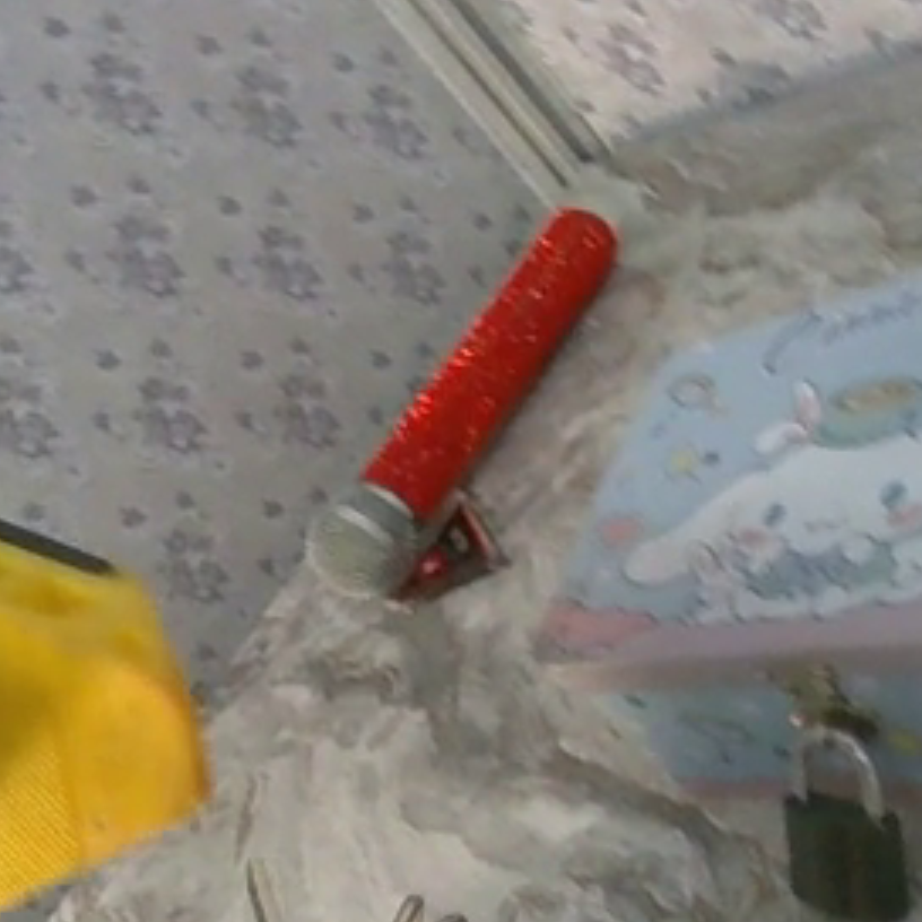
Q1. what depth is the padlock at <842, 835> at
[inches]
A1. 13.2 inches

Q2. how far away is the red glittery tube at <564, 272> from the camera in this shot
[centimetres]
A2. 65.9 centimetres

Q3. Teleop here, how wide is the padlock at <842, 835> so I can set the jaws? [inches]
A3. 1.1 inches

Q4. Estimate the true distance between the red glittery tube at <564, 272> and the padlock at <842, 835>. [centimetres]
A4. 39.6 centimetres

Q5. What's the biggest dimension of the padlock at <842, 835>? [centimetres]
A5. 4.9 centimetres

